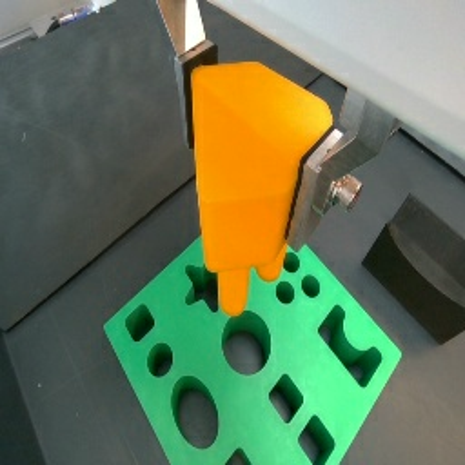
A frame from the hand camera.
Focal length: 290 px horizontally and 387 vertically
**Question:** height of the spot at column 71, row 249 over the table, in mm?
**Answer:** 23

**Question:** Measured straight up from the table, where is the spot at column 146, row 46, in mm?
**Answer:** 126

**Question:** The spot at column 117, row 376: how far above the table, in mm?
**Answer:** 0

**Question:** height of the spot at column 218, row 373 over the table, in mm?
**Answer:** 49

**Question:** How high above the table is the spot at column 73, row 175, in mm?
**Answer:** 71

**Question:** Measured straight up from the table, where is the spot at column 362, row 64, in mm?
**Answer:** 308

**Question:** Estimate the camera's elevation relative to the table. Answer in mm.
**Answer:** 345

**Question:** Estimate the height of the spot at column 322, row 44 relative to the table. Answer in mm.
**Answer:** 307

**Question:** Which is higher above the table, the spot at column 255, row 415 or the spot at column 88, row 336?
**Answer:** spot at column 255, row 415

